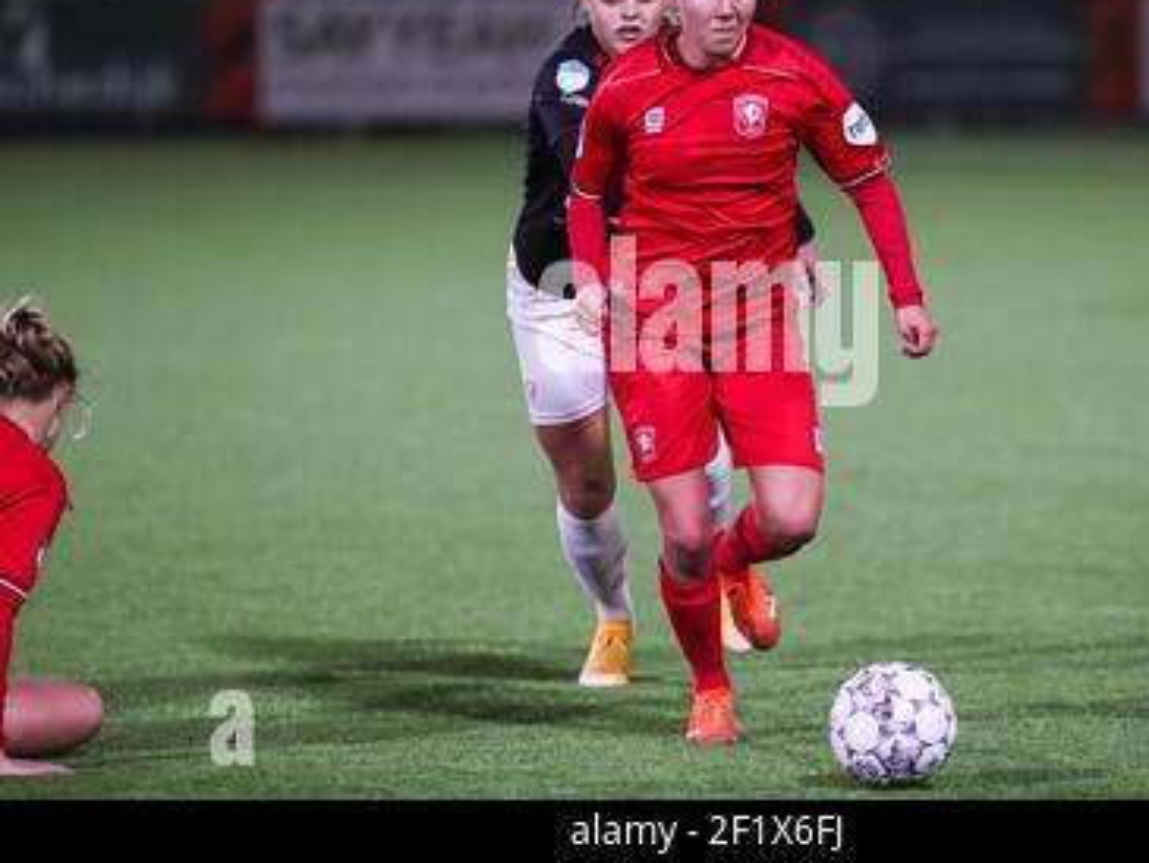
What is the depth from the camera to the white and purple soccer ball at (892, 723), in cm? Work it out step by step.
Opposite edges: (827, 723), (958, 723)
Real size across the line of sight ≈ 28.2 cm
Apparent size = 958 − 827 = 131 px
Focal length ≈ 5620 px
Distance = focal length × real size / apparent size = 5620 × 28.2 / 131 = 1209.8 cm
